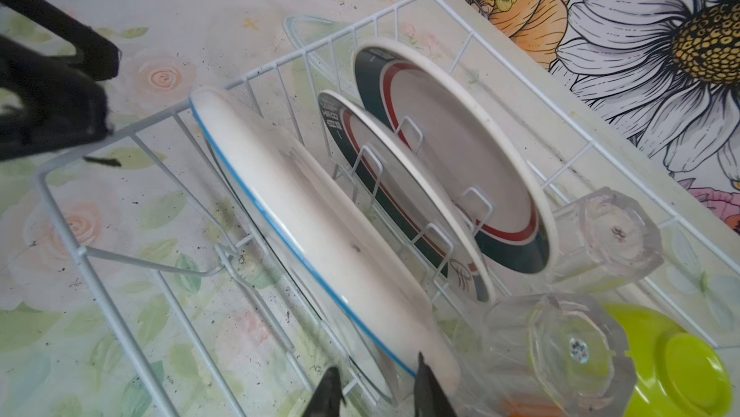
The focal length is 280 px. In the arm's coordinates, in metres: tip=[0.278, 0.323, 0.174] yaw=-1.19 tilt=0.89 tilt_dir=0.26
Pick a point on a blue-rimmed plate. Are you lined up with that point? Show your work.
Blue-rimmed plate: pixel (314, 233)
Going straight down, the gripper lands at: (345, 364)
Gap right in the image ≈ -0.022 m
Gap up in the image ≈ 0.040 m
Image right, in the arm's axes = (cos(yaw), sin(yaw)) = (cos(-1.19), sin(-1.19)) = (0.372, -0.928)
Image up, in the arm's axes = (-sin(yaw), cos(yaw)) = (0.928, 0.372)
Move = gap right × image right + gap up × image up = -0.022 × (0.372, -0.928) + 0.040 × (0.928, 0.372) = (0.029, 0.035) m
Target = tip + move = (0.278, 0.323) + (0.029, 0.035) = (0.307, 0.358) m
Length of the move = √(0.029² + 0.035²) = 0.045 m
Lined up (within 0.02 m)? 0.045 ≥ 0.02, so no
